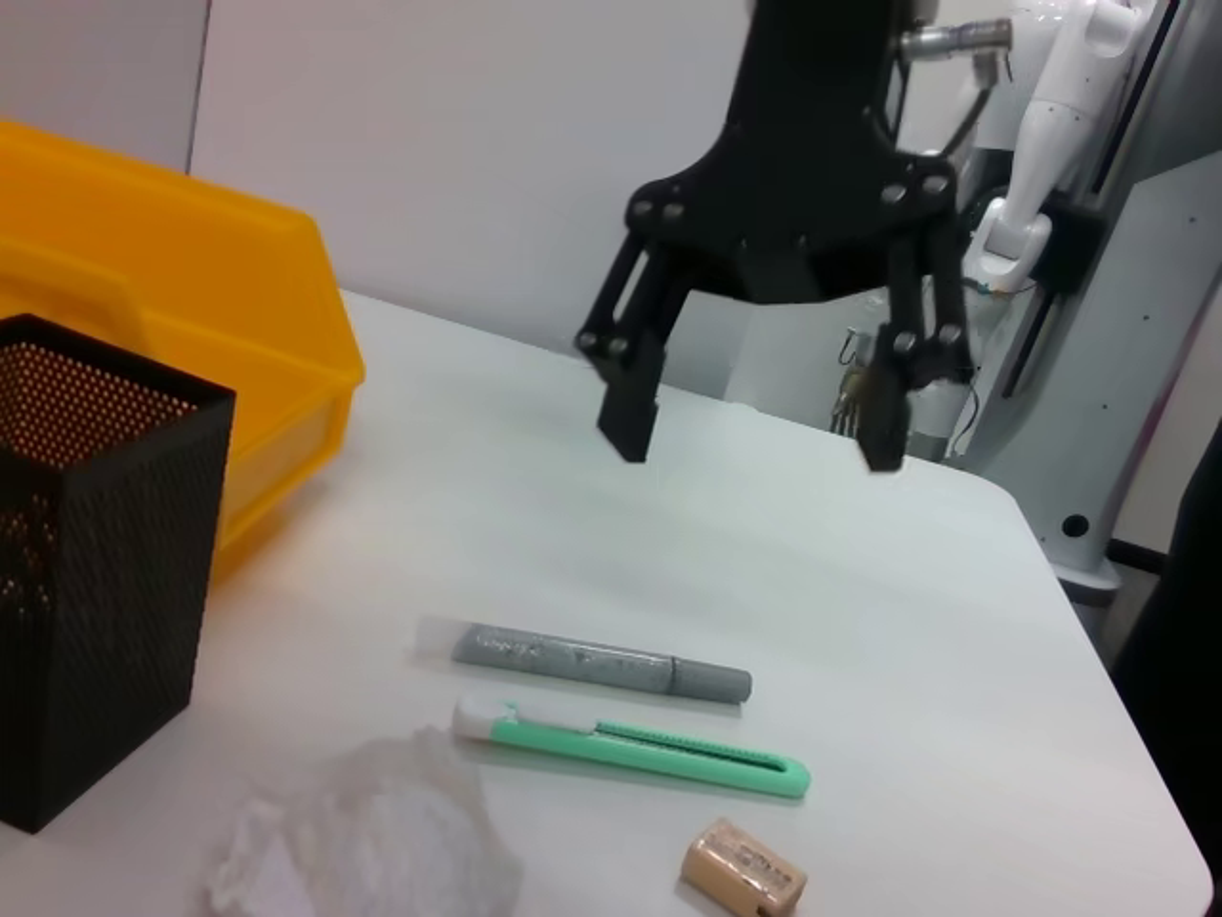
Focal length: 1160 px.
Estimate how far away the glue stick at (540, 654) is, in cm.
44.7
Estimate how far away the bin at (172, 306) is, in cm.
49.2
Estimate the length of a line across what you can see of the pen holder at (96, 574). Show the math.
Real span ≈ 12.0 cm
Edge pixels: (118, 348), (118, 763)
Span in pixels = 763 − 348 = 415 px
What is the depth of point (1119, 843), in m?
0.441
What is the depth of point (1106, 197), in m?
1.867
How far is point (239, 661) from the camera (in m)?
0.400
